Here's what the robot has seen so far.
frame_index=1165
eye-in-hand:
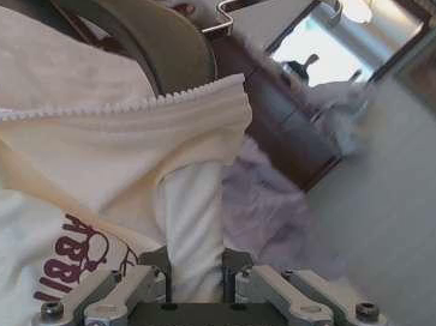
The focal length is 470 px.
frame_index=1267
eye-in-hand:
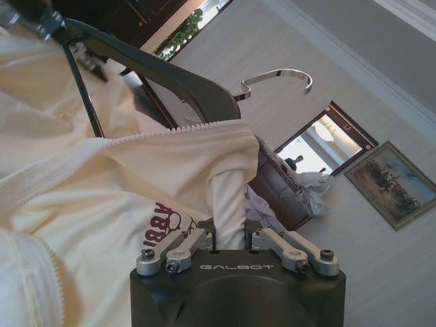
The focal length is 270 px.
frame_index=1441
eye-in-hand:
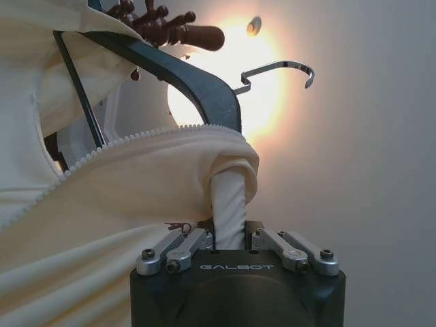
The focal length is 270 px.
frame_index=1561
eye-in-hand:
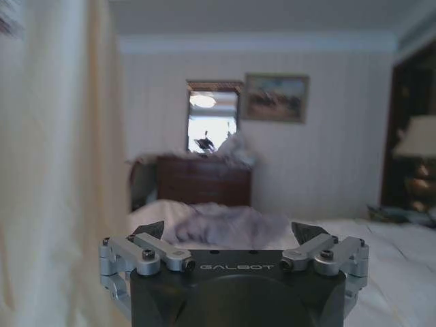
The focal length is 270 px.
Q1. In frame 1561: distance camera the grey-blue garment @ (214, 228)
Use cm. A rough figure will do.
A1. 108

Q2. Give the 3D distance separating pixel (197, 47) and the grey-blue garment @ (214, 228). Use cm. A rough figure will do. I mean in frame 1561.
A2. 312

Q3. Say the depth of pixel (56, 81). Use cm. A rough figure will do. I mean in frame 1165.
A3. 78

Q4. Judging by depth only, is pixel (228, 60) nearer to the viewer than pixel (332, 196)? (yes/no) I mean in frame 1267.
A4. no

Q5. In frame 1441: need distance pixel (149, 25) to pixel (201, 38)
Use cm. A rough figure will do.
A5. 20

